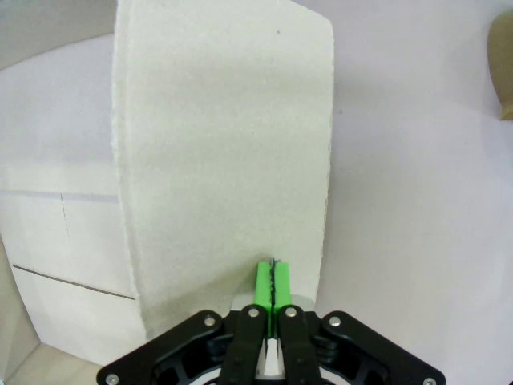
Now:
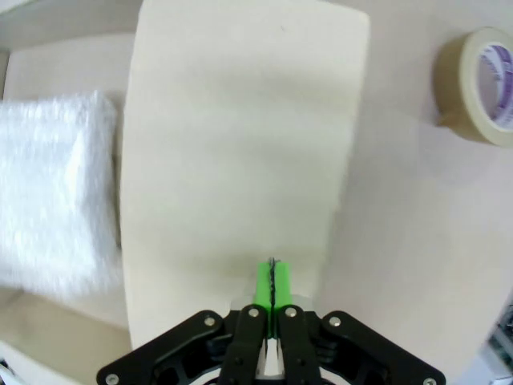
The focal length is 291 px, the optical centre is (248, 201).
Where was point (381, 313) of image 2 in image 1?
[447, 340]
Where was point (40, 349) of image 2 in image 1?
out of view
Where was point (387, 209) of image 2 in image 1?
[458, 229]
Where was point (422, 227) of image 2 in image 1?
[493, 242]
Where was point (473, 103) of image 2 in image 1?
out of view
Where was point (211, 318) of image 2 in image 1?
on the gripper
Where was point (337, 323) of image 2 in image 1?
on the gripper
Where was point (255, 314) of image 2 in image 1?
on the gripper
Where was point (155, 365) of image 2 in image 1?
on the gripper
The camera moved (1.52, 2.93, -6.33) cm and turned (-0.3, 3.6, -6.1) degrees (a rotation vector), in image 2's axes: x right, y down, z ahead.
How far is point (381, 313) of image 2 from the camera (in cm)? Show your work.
Match in image 1: (447, 340)
Lens distortion: too large to triangulate
Depth: about 29.1 cm
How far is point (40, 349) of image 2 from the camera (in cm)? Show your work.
Match in image 1: out of view, so can't triangulate
Depth: about 25.4 cm
